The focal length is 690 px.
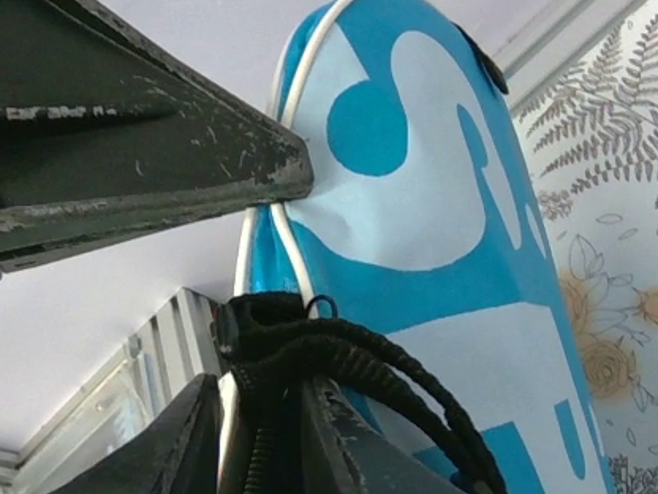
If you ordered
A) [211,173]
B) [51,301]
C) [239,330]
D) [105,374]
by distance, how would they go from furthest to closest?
[105,374] → [51,301] → [211,173] → [239,330]

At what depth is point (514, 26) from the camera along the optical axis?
0.507m

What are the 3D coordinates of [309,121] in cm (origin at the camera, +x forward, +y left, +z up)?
(18.2, 0.6, 3.3)

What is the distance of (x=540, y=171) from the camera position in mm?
400

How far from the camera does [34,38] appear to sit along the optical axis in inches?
5.95

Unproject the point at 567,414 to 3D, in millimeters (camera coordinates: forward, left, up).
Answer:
(197, -67, -48)

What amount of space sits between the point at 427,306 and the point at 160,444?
3.65 inches

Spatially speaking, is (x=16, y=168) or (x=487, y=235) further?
(x=487, y=235)

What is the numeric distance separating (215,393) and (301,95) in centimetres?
9.0

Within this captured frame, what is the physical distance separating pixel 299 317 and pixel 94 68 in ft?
0.241

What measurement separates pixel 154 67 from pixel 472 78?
0.125m

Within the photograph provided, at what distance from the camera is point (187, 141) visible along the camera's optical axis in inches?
6.25

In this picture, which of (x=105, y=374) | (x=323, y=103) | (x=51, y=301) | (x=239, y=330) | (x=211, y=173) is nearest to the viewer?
(x=239, y=330)

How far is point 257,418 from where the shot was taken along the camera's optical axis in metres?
0.131

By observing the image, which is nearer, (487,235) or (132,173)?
(132,173)

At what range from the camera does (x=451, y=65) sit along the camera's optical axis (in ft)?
0.765

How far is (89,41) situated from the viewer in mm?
156

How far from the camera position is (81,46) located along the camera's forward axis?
15.5 centimetres

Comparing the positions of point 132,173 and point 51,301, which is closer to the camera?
point 132,173

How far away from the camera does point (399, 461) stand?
93 millimetres

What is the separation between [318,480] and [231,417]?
0.106ft

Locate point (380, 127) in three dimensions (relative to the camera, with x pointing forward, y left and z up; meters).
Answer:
(0.191, -0.013, 0.032)

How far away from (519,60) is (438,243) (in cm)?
32.1
